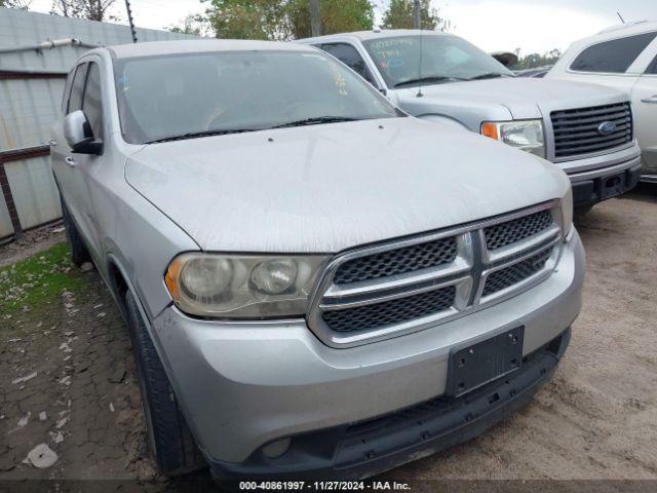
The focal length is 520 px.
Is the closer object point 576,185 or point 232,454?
point 232,454

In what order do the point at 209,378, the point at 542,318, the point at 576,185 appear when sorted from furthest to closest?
the point at 576,185
the point at 542,318
the point at 209,378

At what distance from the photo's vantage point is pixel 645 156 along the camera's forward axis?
5418 millimetres

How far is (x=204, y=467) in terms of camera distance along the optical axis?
216cm

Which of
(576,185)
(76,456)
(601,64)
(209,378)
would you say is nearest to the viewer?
(209,378)

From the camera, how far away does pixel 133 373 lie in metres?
2.99

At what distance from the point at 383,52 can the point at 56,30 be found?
5008 mm

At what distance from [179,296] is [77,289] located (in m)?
3.17

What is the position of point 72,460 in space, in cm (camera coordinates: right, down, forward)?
(-116, 97, 233)

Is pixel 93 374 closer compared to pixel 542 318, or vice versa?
pixel 542 318

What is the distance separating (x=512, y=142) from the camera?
13.0 feet

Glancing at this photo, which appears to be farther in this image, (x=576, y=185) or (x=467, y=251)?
(x=576, y=185)

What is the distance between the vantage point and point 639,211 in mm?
5363

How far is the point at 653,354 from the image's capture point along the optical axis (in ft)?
9.24

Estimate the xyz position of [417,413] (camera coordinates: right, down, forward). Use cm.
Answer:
(31, 58, 181)

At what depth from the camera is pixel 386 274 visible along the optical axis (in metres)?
1.66

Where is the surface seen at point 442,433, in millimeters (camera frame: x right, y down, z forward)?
(401, 656, 1812)

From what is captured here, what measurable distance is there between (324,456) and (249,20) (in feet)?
76.3

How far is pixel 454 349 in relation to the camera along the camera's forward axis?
1712mm

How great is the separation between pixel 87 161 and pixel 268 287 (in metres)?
1.74

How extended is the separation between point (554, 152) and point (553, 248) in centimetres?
216

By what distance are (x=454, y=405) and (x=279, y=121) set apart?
5.43 feet

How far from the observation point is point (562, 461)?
2.13 meters
